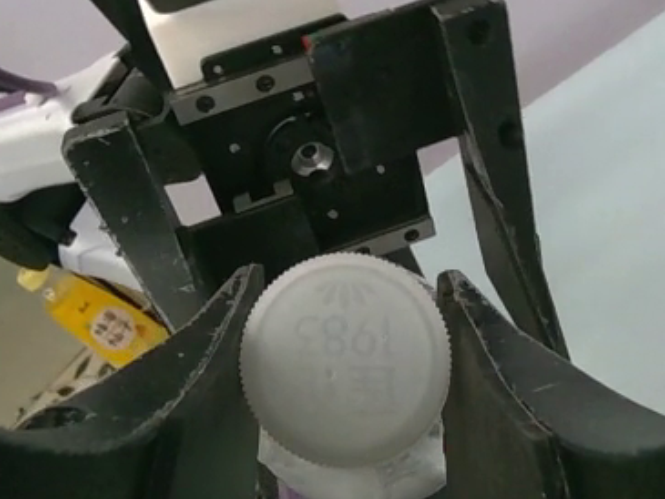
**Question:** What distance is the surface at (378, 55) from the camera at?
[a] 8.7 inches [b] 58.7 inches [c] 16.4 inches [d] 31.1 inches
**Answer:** [a] 8.7 inches

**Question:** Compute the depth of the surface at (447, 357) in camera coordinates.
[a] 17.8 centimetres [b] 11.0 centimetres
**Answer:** [b] 11.0 centimetres

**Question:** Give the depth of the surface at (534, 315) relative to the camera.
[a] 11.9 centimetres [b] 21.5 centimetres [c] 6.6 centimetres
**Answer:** [b] 21.5 centimetres

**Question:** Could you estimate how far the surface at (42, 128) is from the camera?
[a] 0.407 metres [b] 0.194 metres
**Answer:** [a] 0.407 metres

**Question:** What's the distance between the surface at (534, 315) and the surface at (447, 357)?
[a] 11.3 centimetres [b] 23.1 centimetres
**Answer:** [a] 11.3 centimetres

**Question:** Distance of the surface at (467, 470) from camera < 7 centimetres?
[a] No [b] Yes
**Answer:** [a] No

